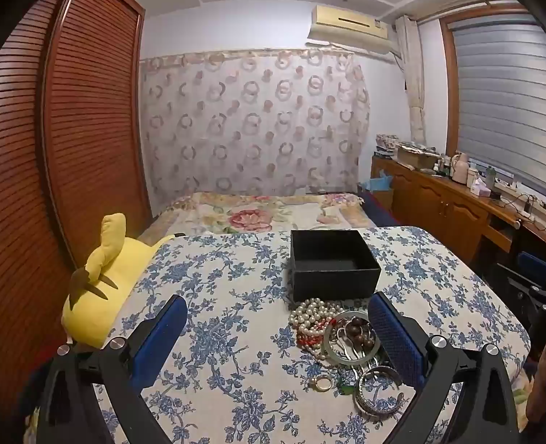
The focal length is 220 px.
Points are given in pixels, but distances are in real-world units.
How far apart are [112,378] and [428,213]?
1.878 meters

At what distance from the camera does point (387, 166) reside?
1.975m

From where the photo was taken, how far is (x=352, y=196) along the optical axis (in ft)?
5.159

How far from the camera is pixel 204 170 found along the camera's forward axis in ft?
6.999

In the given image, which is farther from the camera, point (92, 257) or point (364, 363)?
point (92, 257)

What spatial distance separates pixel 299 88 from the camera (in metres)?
1.899

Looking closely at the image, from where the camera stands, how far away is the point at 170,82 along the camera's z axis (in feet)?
5.617

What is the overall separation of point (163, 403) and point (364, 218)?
1322 mm

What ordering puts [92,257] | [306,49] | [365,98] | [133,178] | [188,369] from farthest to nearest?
1. [365,98]
2. [306,49]
3. [133,178]
4. [92,257]
5. [188,369]

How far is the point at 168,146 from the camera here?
6.504 ft

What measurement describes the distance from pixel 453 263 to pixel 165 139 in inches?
92.39

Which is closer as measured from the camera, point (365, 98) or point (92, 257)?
point (92, 257)

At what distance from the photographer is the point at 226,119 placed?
196.0 centimetres

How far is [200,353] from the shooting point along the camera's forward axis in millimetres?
230

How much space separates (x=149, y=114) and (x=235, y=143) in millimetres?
979

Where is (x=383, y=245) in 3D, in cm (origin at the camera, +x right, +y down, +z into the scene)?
(25.1, 5.2, 46.1)

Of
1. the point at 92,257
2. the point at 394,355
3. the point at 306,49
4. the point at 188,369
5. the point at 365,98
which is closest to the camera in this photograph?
the point at 394,355

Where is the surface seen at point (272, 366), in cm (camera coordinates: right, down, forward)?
(-0.1, 16.5, 21.7)

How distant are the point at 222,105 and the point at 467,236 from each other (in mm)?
2289

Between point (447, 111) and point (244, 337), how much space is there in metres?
2.340

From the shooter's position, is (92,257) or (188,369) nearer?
(188,369)

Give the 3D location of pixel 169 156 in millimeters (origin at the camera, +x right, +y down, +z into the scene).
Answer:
(-1045, -673, 2024)

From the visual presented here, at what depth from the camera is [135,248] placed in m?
0.598
